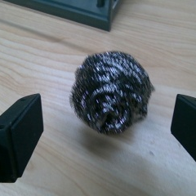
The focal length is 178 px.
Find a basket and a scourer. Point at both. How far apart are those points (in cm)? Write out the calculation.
Basket: pixel (83, 12), depth ≈ 20.3 cm
Scourer: pixel (109, 92), depth ≈ 10.5 cm
Difference across the image ≈ 9.7 cm
Depth difference = 20.3 - 10.5 = 9.8 cm
Straight-line distance = √(difference across the image² + depth difference²) = √(9.7² + 9.8²) = 13.8 cm
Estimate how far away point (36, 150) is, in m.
0.136
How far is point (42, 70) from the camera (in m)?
0.178
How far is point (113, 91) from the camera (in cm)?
10.5
